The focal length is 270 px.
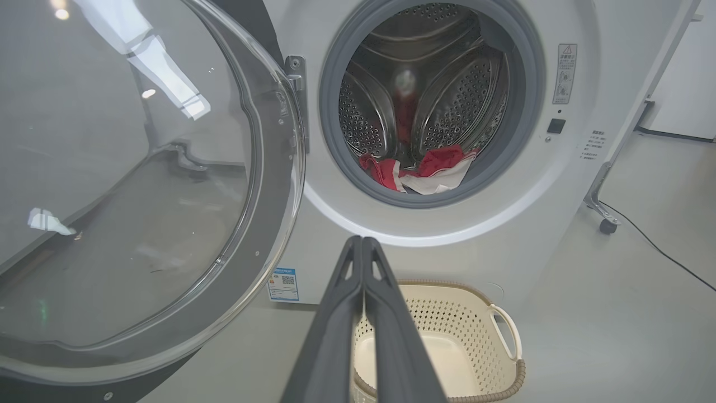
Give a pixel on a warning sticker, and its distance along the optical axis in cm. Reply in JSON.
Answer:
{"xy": [565, 72], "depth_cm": 34.3}

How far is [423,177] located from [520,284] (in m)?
0.29

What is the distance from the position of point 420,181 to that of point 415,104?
0.956 ft

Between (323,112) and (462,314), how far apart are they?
43.9 centimetres

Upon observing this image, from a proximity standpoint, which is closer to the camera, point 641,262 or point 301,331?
point 301,331

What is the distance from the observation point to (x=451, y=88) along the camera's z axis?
0.65 metres

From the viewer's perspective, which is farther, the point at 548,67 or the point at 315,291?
the point at 315,291

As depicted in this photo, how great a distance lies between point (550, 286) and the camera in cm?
78.2

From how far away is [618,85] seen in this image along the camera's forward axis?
0.34 m

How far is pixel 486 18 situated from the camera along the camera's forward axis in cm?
34.1

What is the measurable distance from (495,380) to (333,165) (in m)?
0.42

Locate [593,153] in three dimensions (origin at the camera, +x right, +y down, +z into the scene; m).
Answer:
(0.341, -0.086, 0.387)

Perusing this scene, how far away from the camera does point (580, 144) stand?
15.19 inches

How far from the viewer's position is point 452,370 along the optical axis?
508 mm

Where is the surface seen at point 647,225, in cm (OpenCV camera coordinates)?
(107.6, 4.7, 97.2)

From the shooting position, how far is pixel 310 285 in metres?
0.55

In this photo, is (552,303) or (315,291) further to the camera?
(552,303)

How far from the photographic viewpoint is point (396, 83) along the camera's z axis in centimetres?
66.7
